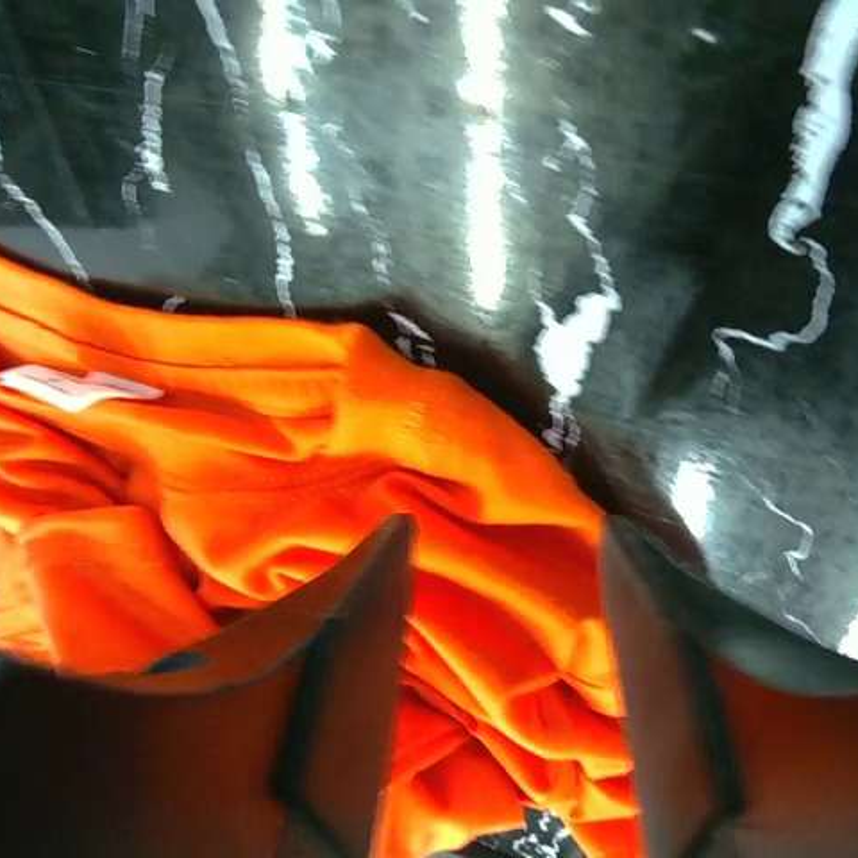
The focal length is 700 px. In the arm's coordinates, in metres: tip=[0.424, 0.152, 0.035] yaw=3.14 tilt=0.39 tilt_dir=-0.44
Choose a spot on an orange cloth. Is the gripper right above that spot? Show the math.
Orange cloth: at (118, 522)
Spot straight below the gripper: (518, 500)
Offset right in the image ≈ -0.127 m
Offset up in the image ≈ -0.045 m
Image right, in the arm's axes = (cos(yaw), sin(yaw)) = (cos(3.14), sin(3.14)) = (-1.000, 0.002)
Image up, in the arm's axes = (-sin(yaw), cos(yaw)) = (-0.002, -1.000)
Move = offset right × image right + offset up × image up = -0.127 × (-1.000, 0.002) + (-0.045) × (-0.002, -1.000) = (0.127, 0.045) m
Target = tip + move = (0.424, 0.152) + (0.127, 0.045) = (0.551, 0.197) m
Distance to move = √(0.127² + 0.045²) = 0.135 m
Lined up (within 0.02 m)? 0.135 ≥ 0.02, so no
